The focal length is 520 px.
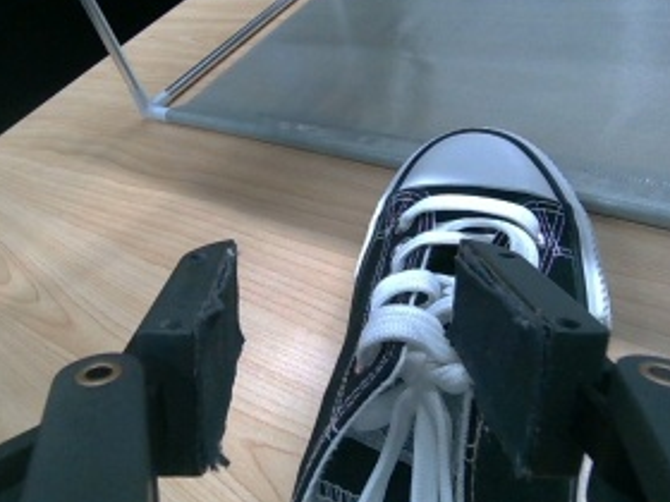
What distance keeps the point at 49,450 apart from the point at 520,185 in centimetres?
18.4

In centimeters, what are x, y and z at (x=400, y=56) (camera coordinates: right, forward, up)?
(4.7, 37.9, 14.1)

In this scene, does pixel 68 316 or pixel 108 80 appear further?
pixel 108 80

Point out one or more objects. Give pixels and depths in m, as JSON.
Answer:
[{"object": "shoe", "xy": [479, 204], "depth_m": 0.185}]

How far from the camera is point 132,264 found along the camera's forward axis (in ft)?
0.998

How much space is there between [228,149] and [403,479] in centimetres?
27.8

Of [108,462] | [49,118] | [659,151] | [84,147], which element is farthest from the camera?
[49,118]

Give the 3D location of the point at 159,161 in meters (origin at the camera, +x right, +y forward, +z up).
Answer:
(-0.130, 0.375, 0.066)

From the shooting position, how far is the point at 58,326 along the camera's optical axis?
28.5cm

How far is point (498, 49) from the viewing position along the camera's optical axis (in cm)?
35.0

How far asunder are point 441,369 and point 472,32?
12.83 inches

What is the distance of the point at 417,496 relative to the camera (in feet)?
0.410

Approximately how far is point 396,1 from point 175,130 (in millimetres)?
214

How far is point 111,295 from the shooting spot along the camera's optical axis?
0.291m

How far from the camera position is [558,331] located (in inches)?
2.76

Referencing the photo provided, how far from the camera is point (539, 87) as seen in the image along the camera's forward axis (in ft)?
1.022

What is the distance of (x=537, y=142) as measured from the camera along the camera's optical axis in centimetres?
27.9

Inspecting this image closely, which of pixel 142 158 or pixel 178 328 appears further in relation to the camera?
pixel 142 158
